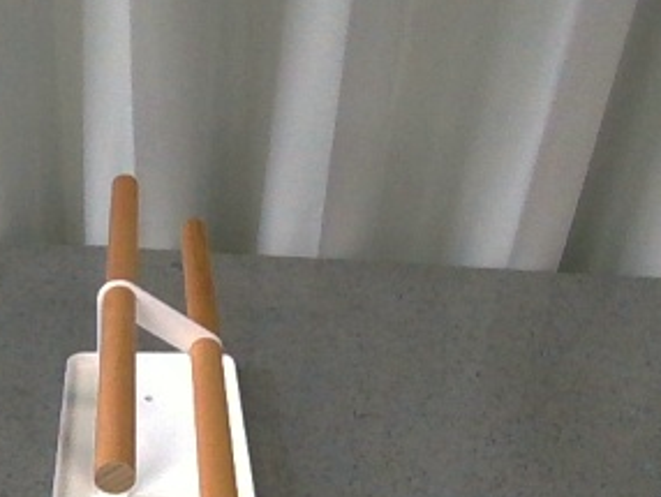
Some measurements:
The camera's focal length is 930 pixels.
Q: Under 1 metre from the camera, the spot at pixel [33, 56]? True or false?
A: True.
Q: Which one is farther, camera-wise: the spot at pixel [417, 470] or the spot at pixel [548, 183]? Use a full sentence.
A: Between the spot at pixel [417, 470] and the spot at pixel [548, 183], the one lying at greater depth is the spot at pixel [548, 183].
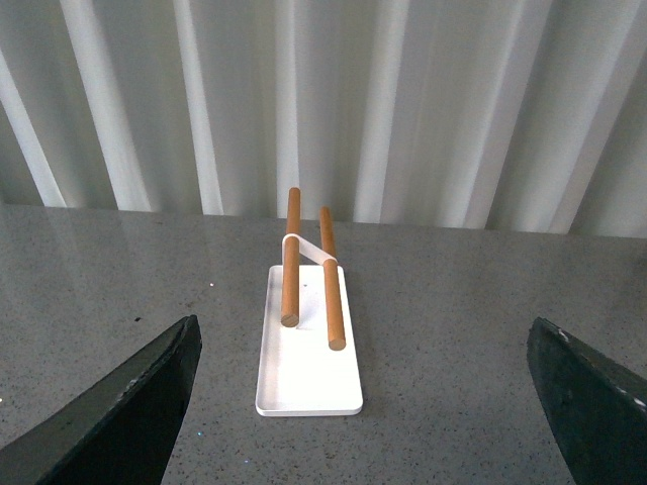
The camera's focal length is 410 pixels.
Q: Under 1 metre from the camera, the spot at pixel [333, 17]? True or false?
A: True.
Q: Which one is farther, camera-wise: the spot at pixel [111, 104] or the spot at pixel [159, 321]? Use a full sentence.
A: Between the spot at pixel [111, 104] and the spot at pixel [159, 321], the one lying at greater depth is the spot at pixel [111, 104].
